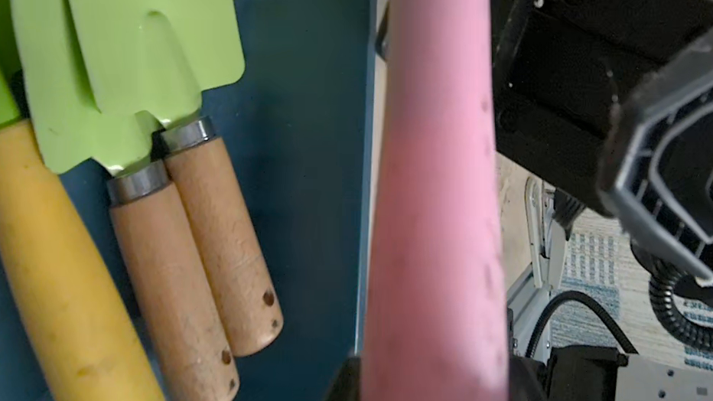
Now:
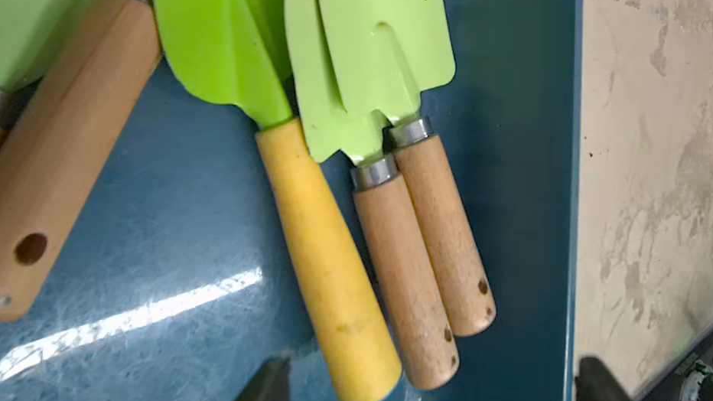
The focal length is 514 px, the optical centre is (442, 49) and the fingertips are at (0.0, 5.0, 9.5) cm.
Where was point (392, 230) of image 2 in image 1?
[159, 247]
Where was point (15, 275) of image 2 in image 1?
out of view
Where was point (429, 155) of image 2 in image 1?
[209, 160]
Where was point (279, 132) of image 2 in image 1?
out of view
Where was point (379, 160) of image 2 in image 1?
[144, 168]
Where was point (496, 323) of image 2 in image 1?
[283, 335]
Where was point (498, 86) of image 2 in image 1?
[291, 86]
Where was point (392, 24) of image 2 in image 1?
[166, 14]
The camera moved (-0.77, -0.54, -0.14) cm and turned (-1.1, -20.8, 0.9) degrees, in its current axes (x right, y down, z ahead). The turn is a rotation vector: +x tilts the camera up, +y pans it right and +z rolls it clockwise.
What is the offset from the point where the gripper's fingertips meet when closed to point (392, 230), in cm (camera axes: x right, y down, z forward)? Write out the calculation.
Match in image 1: (159, 247)
Lens distortion: small
Without the rotation = (159, 247) rotated by (1.1, 20.8, -0.9) degrees = (373, 216)
Shift in x = 373 - 392 = -19 px
Pixels from centre = 373 - 442 = -69 px
Depth = (focal length * move right - pixels from centre * move ahead) / shift = (514 * (-0.77) - (-69) * (-0.14)) / (-19) = (-395.78 - 9.66) / (-19) = -405.44 / (-19) = 21.3 cm
Right of the camera ~ -2.1 cm
Down from the camera ~ 7.1 cm
From the fingertips = (right, down, depth) - fingertips = (-2.1, 7.1, 21.3) - (0.0, 5.0, 9.5) = (-2.1, 2.1, 11.8) cm
If I closed now, would that point be between the fingertips? no
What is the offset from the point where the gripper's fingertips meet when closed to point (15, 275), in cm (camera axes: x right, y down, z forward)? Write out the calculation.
Match in image 1: out of view, so can't triangulate
Depth by eye ~ 12.2 cm
Right of the camera ~ -10.2 cm
Down from the camera ~ 5.0 cm
From the fingertips = (right, down, depth) - fingertips = (-10.2, 5.0, 12.2) - (0.0, 5.0, 9.5) = (-10.2, 0.0, 2.7) cm
If I closed now, would that point be between the fingertips? no
